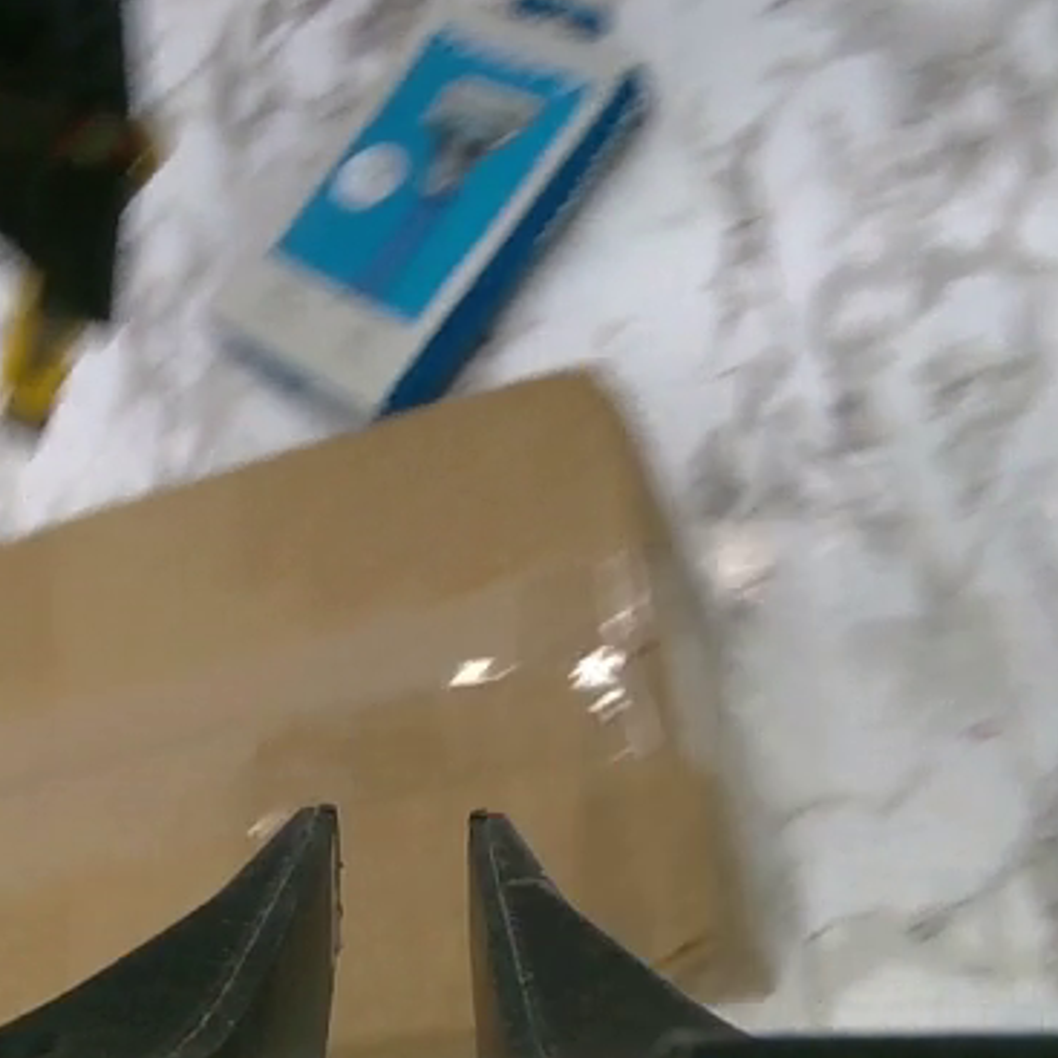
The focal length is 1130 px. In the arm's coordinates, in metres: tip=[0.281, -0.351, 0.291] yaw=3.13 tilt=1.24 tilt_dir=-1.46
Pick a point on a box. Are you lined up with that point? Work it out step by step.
Box: at (419, 621)
Spot straight below the gripper: (702, 996)
Error right in the image ~ -0.033 m
Error up in the image ~ 0.072 m
Image right, in the arm's axes = (cos(yaw), sin(yaw)) = (cos(3.13), sin(3.13)) = (-1.000, 0.012)
Image up, in the arm's axes = (-sin(yaw), cos(yaw)) = (-0.012, -1.000)
Move = error right * image right + error up * image up = -0.033 * (-1.000, 0.012) + 0.072 * (-0.012, -1.000) = (0.032, -0.072) m
Goal = tip + move = (0.281, -0.351) + (0.032, -0.072) = (0.313, -0.423) m
Length of the move = sqrt(0.032**2 + (-0.072)**2) = 0.079 m
Lined up (within 0.02 m)? 0.079 >= 0.02, so no
